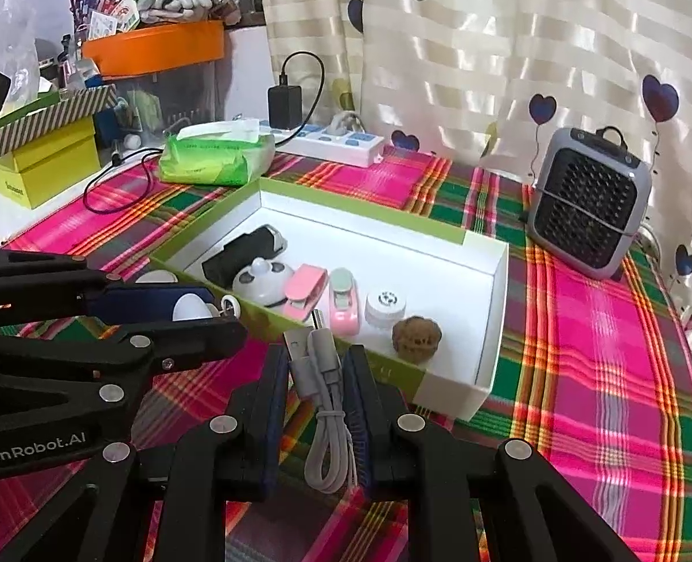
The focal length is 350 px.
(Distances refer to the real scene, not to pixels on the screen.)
How far is it from point (571, 134) over to point (595, 239)? Roughly is fine. Write numbers in words. One hundred three millimetres.
How far is it from point (373, 491) over to point (149, 108)? Roughly is fine. Write numbers in words. Six hundred twenty-eight millimetres.
How far is it from point (564, 475) over to point (132, 340)? Roughly is fine. Write numbers in words. Two hundred thirty-three millimetres.
Estimate how far from the lens point (595, 239) is. Roughly is fine. Write numbers in words. Two hundred eighty-two millimetres.
